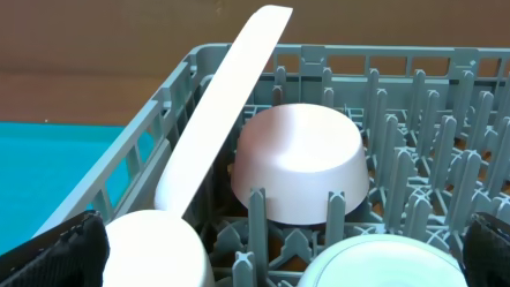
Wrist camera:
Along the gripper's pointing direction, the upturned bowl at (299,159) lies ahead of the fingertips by 15.5 cm.
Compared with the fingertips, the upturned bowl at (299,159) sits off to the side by 1.0 cm to the right.
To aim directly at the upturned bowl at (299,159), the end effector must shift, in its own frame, down.
